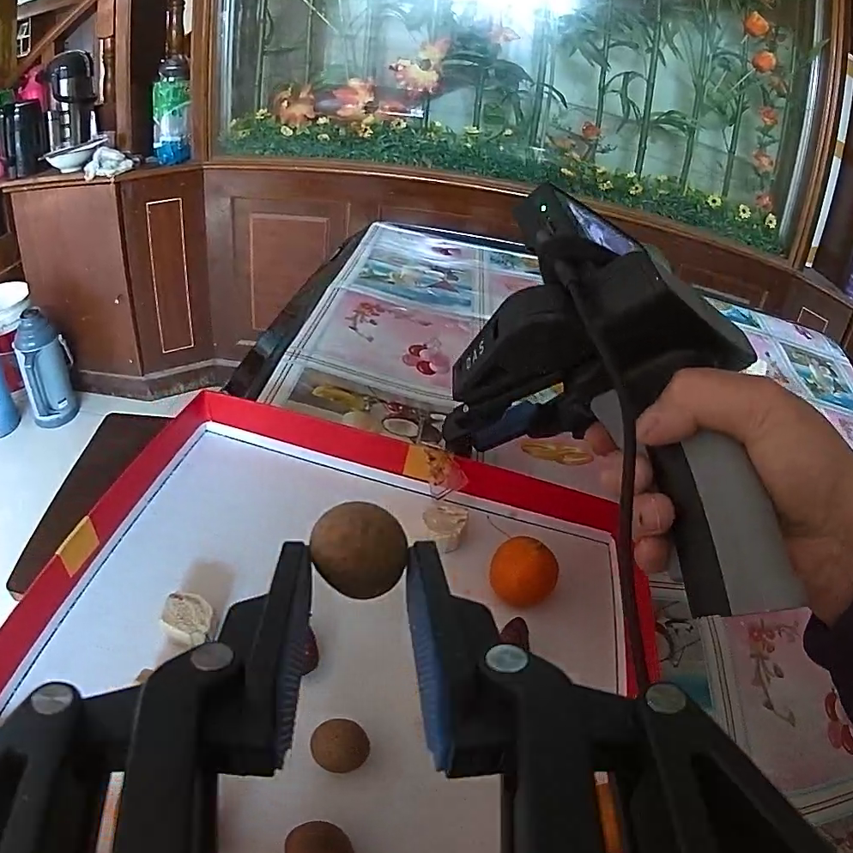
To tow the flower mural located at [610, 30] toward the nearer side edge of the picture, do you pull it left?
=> no
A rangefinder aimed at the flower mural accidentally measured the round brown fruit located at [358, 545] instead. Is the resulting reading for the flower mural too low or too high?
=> too low
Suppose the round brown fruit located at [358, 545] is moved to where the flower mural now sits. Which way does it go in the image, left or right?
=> right
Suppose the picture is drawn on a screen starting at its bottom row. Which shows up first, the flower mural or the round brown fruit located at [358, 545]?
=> the round brown fruit
